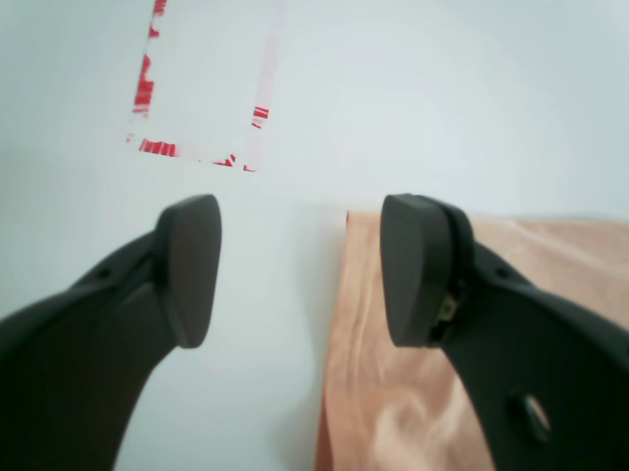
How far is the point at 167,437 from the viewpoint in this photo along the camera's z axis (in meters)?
0.20

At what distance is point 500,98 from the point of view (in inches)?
10.24

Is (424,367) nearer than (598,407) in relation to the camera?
No

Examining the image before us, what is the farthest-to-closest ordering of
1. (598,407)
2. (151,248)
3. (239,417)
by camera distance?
1. (239,417)
2. (151,248)
3. (598,407)

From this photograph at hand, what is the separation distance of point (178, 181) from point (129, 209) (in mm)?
34

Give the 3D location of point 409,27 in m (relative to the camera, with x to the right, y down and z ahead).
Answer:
(0.069, -0.153, 0.263)

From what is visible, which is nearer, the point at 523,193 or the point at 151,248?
the point at 151,248

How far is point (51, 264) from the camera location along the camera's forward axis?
8.21 inches

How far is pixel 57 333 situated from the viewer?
59 mm

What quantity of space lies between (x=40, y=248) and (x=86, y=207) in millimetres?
35

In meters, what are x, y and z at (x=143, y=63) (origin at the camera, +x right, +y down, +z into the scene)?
(-0.114, -0.115, 0.236)

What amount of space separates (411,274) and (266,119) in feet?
0.61

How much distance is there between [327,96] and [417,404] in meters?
0.21

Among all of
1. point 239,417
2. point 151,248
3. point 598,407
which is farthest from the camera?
point 239,417

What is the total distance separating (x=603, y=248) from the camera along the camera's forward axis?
24.8 centimetres

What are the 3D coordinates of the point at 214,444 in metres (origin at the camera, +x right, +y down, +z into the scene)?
(-0.057, 0.120, 0.201)

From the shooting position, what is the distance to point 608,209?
25.3 centimetres

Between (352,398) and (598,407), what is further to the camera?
(352,398)

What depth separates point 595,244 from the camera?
248 millimetres

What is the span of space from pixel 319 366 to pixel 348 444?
0.158ft

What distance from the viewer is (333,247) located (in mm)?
229

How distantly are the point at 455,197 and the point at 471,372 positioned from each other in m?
0.18

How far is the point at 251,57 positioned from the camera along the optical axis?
24.6 cm
